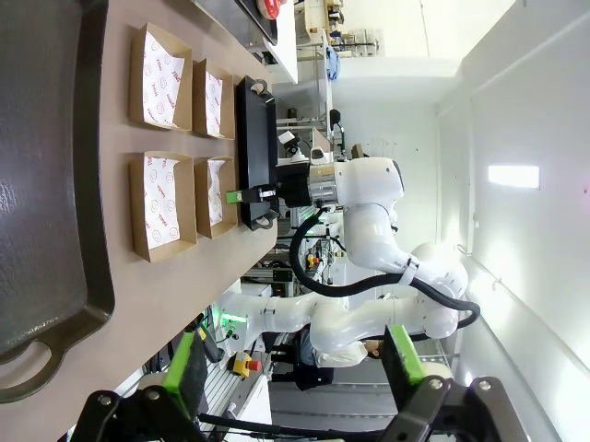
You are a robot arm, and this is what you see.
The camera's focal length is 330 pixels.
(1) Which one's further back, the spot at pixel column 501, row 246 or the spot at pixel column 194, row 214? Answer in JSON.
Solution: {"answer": "spot at pixel column 501, row 246"}
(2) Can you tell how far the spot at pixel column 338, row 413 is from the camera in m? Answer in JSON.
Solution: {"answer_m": 3.40}
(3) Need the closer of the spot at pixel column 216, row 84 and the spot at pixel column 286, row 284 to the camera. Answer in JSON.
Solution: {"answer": "spot at pixel column 216, row 84"}
